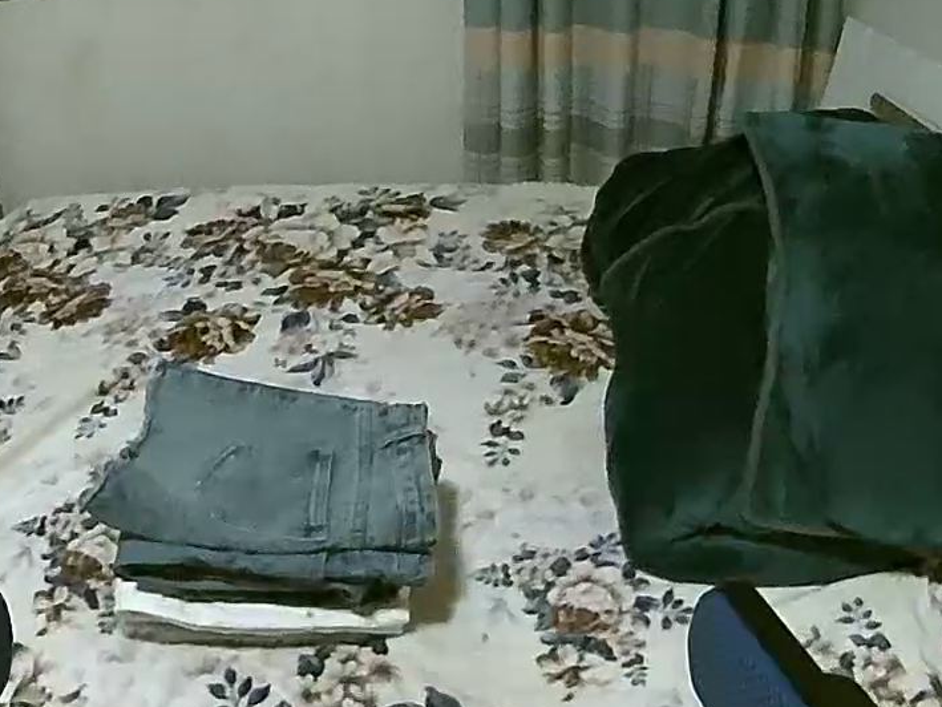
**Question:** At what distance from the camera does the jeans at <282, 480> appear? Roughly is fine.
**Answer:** Roughly 80 cm.

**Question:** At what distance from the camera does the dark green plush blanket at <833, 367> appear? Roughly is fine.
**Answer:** Roughly 81 cm.

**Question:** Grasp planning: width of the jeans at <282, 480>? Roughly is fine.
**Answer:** My estimate is 32 cm.

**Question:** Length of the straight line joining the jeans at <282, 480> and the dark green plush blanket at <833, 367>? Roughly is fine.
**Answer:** Close to 62 cm.

